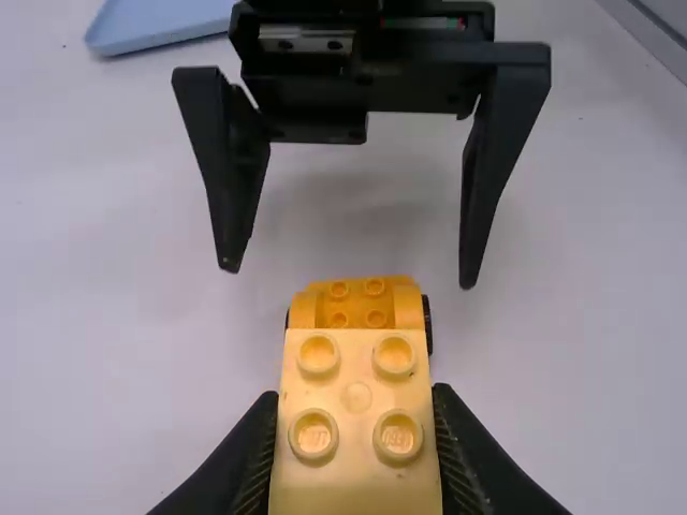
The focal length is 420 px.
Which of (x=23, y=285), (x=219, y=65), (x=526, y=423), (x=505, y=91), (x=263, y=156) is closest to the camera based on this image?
(x=505, y=91)

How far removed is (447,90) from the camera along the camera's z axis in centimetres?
16.4

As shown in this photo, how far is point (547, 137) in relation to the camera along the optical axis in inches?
10.30

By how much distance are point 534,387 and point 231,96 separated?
170 mm

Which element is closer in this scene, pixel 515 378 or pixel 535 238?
pixel 515 378

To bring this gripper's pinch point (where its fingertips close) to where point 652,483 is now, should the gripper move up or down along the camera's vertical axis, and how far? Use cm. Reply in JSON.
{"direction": "down", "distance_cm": 4.5}

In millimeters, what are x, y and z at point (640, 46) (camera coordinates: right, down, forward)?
(211, -158, 305)

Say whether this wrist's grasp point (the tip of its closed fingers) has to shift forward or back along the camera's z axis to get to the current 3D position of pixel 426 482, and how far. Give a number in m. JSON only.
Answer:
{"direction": "back", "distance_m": 0.019}

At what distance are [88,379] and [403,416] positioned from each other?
0.187 m

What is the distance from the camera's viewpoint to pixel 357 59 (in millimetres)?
151

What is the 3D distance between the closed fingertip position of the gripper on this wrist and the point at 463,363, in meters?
0.102

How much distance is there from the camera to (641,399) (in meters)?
0.166

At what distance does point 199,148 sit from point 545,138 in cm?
20.9

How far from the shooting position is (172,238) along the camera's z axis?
25.1 centimetres

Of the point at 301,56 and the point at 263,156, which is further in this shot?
the point at 263,156

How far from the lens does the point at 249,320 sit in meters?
0.211

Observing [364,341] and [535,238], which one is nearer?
[364,341]

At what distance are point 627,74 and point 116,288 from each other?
359 mm

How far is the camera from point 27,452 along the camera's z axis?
185 millimetres

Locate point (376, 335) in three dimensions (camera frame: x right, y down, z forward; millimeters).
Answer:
(5, 16, 92)

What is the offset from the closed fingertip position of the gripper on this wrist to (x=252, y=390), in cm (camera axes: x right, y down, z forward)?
(-4.6, 2.4, 9.4)

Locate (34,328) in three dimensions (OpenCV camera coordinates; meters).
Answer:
(-0.172, 0.036, 0.225)

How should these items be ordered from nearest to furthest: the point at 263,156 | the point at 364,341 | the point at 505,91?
the point at 364,341 < the point at 505,91 < the point at 263,156

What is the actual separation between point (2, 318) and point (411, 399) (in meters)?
0.256

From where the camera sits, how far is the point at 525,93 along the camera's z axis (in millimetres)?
141

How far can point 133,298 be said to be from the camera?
8.98 inches

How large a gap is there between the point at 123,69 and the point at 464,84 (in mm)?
365
